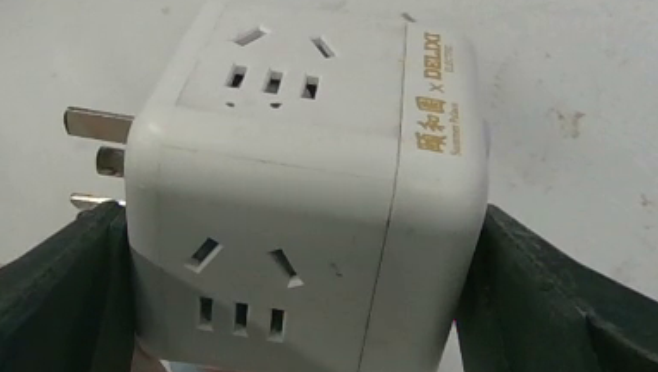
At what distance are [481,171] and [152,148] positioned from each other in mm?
50

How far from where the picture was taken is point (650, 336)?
0.265 ft

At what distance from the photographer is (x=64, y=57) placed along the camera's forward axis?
558 millimetres

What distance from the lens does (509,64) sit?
402 mm

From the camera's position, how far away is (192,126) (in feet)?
0.370

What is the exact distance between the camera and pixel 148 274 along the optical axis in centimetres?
12.4

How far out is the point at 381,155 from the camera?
11.2 centimetres

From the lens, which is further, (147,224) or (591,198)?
(591,198)

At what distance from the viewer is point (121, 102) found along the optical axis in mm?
505

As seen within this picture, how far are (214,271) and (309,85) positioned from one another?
1.36 inches

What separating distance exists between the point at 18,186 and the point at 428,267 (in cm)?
44.5

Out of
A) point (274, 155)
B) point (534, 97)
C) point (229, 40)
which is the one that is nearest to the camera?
point (274, 155)

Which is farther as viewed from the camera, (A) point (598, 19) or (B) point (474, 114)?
(A) point (598, 19)

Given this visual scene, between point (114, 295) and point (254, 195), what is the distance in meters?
0.031

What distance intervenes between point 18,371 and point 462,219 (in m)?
0.063

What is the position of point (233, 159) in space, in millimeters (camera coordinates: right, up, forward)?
(-14, 4, 111)

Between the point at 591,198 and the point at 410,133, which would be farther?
the point at 591,198

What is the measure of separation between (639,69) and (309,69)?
0.293 metres

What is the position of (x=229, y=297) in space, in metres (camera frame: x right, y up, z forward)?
(-0.016, -0.018, 0.124)

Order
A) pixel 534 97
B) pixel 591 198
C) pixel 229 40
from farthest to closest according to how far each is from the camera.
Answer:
1. pixel 534 97
2. pixel 591 198
3. pixel 229 40

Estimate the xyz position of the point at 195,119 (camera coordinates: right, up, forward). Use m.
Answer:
(-0.020, 0.010, 0.114)

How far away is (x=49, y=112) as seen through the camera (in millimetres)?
529

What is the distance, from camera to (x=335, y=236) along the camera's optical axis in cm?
11.4
